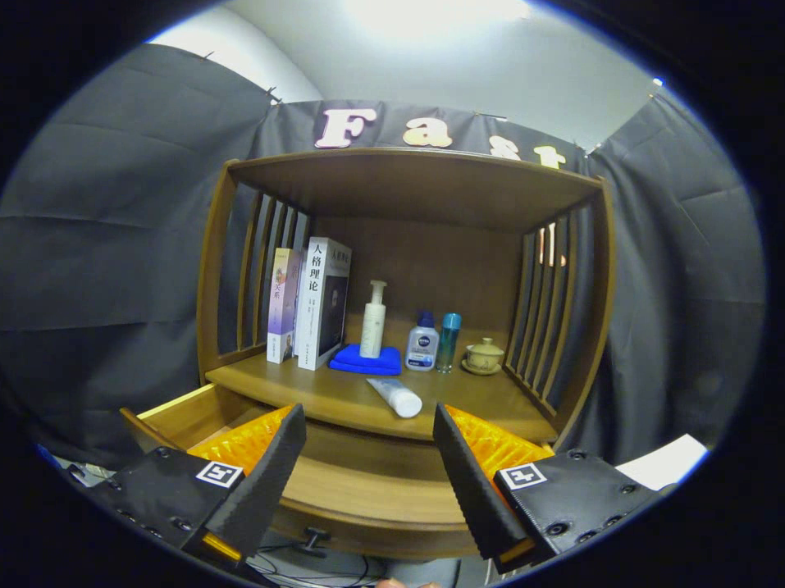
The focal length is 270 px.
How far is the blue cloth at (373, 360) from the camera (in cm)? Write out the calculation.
Physical size ≈ 13.0 cm
Edge pixels: (333, 357), (401, 362)
Size in the image = sqrt((401 - 333)^2 + (362 - 357)^2) = 68 px
Depth = focal length * physical size / size in the image = 270 * 13.0 / 68 = 51.6 cm
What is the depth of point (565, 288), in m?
0.350
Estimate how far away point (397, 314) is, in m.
0.642
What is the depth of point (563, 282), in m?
0.388
